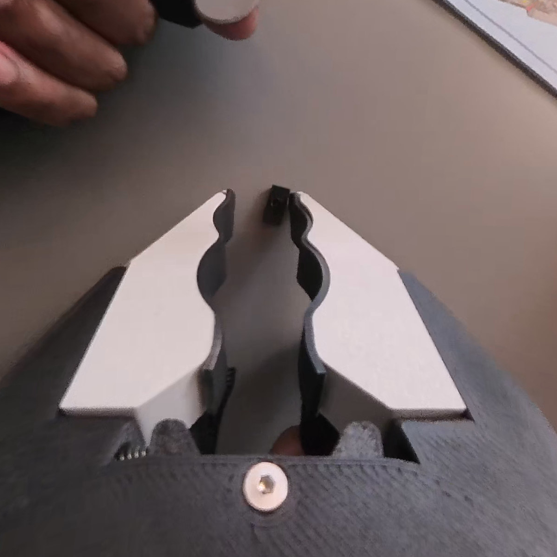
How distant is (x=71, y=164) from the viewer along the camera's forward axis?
15.4 centimetres

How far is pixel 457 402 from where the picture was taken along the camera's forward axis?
7.0 cm

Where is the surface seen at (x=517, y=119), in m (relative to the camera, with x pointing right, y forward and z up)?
(0.104, 0.157, 0.071)

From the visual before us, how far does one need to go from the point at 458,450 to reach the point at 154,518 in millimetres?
46

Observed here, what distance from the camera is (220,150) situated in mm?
155

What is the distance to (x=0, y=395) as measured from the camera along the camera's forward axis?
6.7 centimetres

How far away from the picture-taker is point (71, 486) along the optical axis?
5.4 centimetres

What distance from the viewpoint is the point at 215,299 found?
151 mm

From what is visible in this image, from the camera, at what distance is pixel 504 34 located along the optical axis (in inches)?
6.19

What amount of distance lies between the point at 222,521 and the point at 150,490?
1.1cm

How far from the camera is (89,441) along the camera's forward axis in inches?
2.44

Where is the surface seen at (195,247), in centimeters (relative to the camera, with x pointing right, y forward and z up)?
(-2.3, 10.1, 1.0)

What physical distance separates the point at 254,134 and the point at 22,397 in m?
0.127

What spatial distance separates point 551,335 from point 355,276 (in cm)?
10.4

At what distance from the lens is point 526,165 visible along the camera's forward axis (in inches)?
6.11

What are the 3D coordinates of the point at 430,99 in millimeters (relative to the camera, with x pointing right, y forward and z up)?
(67, 157, 81)
